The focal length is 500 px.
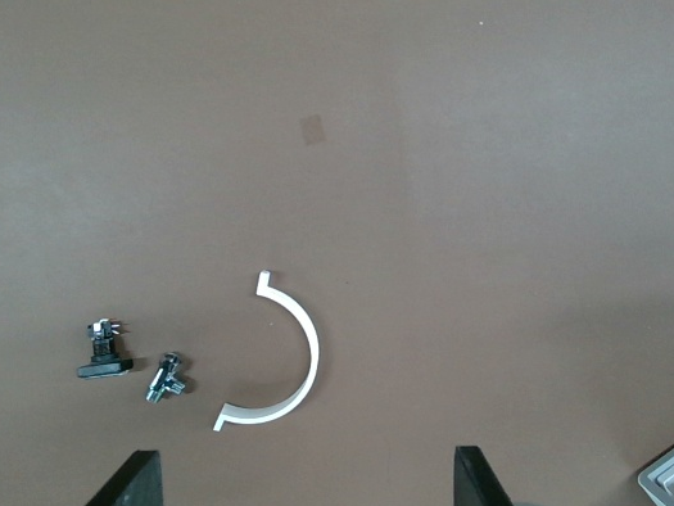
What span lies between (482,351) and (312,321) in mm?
202

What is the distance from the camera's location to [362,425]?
1.930 feet

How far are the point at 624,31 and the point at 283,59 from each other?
37.3 centimetres

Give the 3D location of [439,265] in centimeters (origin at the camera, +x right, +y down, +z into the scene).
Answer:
(11.8, 1.4, 57.0)

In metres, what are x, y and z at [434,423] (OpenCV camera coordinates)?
(0.117, 0.204, 0.586)

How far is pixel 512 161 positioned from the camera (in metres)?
0.558

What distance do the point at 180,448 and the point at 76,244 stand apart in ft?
0.891

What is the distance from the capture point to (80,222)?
572mm

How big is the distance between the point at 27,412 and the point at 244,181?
1.266ft

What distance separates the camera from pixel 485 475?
12.7 cm

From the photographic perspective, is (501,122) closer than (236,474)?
Yes

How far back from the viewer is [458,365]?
22.82 inches

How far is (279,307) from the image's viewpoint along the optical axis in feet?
1.894

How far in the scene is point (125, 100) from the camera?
1.834ft

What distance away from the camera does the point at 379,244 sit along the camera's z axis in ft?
1.866

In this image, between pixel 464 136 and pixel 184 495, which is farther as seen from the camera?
pixel 184 495

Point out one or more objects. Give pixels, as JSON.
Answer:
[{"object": "white half-ring", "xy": [313, 353]}]

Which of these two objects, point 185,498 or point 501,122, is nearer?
point 501,122
